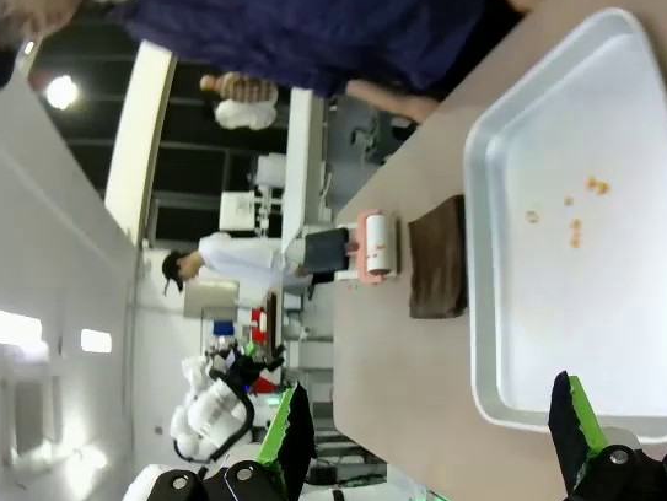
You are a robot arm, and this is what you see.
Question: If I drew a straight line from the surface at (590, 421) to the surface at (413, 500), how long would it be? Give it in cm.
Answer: 96.5

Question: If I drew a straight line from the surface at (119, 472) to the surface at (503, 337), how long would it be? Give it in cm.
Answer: 536.6

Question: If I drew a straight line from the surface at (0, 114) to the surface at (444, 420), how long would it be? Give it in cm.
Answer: 280.0

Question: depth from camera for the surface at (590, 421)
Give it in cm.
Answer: 9.2

